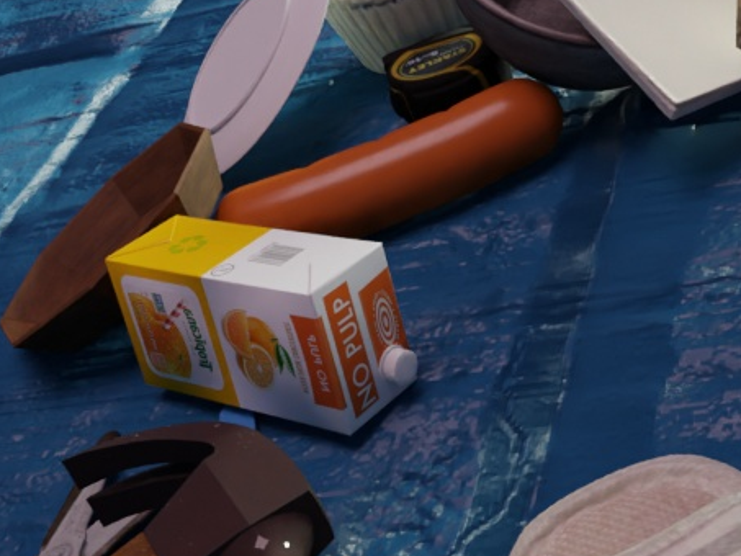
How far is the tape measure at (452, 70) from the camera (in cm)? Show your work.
Endpoints: (389, 97), (497, 54)
Real size: about 5.7 cm
Apparent size = sqrt((497 - 389)^2 + (97 - 54)^2) = 116 px
Focal length: about 1500 px
Depth = focal length * real size / apparent size = 1500 * 5.7 / 116 = 73.7 cm
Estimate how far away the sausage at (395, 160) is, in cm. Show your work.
Endpoints: (227, 221), (553, 92)
Real size: about 15.6 cm
Apparent size = sqrt((553 - 227)^2 + (221 - 92)^2) = 351 px
Depth = focal length * real size / apparent size = 1500 * 15.6 / 351 = 66.7 cm
